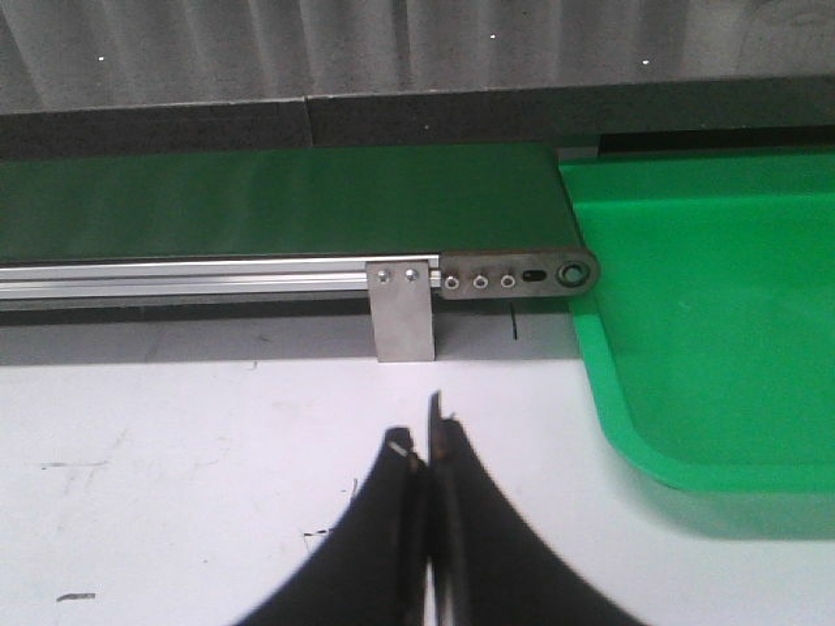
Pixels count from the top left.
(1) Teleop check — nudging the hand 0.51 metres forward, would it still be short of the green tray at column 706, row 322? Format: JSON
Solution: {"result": false}
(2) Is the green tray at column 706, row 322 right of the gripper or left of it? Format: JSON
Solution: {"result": "right"}
